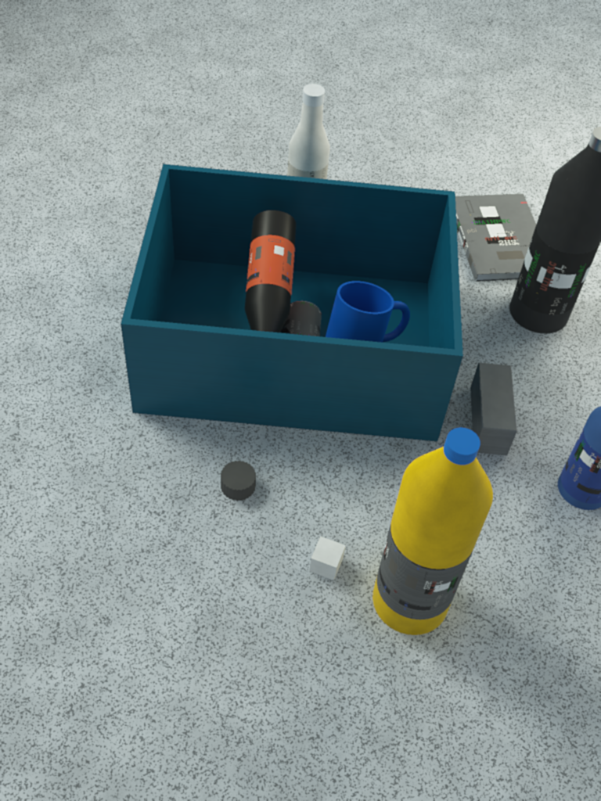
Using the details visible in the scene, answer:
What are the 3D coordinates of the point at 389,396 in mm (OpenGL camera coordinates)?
(110, 5, -1153)

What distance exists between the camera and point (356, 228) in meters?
1.325

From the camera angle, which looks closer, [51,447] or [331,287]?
[51,447]

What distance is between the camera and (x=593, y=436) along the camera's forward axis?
1.075 meters

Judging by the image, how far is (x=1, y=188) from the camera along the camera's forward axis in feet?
4.851

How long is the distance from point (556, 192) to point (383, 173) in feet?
1.425

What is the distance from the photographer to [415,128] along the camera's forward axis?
164.3 centimetres

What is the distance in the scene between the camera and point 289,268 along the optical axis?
4.070 feet

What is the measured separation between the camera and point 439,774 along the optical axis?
3.132 ft

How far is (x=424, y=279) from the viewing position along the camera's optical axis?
139.2 cm

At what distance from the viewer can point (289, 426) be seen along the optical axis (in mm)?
1216

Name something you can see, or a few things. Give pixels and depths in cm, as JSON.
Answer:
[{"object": "bottle", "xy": [270, 271], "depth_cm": 122.1}, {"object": "cube", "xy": [327, 558], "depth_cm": 106.7}]

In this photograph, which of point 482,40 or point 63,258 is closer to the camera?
point 63,258

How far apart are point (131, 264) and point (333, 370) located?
0.429 metres

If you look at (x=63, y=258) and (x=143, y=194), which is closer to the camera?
(x=63, y=258)

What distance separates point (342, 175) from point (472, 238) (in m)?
0.253

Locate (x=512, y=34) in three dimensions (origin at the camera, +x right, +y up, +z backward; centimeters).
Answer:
(42.1, 73.0, -185.9)

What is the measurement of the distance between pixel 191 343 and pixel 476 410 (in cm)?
38.4
